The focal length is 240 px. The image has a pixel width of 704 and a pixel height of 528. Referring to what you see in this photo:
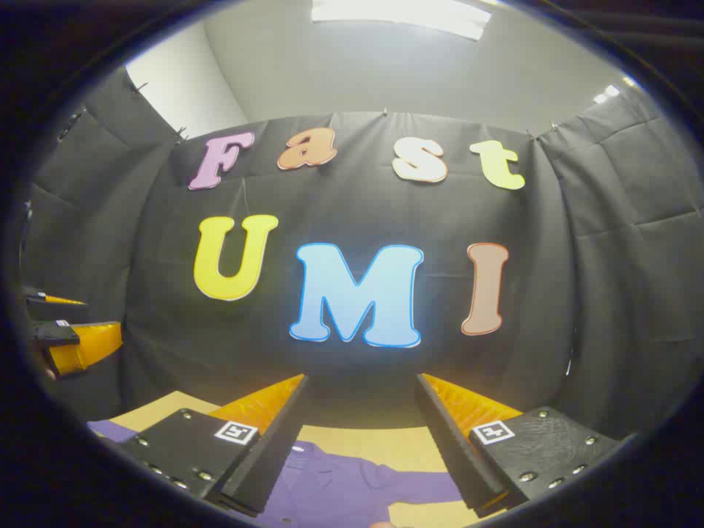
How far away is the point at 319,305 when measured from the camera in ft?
1.973

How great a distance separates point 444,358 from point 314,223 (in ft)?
1.859

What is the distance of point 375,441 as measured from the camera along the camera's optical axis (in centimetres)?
47.4

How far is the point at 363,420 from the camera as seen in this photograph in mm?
553

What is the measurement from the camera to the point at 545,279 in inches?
21.36

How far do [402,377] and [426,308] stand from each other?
23.0 cm

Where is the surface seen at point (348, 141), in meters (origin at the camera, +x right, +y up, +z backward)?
(-0.020, 0.508, -0.758)

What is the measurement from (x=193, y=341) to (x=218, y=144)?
0.828 metres

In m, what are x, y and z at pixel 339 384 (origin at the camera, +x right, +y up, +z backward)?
(-0.041, -0.375, -0.569)

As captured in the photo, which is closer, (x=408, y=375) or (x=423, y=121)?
(x=408, y=375)

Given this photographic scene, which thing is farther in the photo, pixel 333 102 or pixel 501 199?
pixel 333 102

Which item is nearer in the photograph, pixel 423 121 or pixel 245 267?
pixel 245 267

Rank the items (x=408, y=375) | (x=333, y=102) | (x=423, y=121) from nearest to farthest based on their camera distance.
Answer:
1. (x=408, y=375)
2. (x=423, y=121)
3. (x=333, y=102)

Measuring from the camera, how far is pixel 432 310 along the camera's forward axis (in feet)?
1.917

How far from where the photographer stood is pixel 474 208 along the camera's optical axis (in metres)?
0.631

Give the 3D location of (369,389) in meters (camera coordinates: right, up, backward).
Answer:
(0.042, -0.395, -0.566)

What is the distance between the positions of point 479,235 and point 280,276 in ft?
1.931

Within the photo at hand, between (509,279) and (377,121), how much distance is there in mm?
837

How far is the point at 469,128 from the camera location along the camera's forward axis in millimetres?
753

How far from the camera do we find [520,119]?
114.0 centimetres

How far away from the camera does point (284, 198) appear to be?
692mm

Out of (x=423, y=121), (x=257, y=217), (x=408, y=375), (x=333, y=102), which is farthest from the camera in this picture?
(x=333, y=102)

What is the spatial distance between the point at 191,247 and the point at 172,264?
0.101m
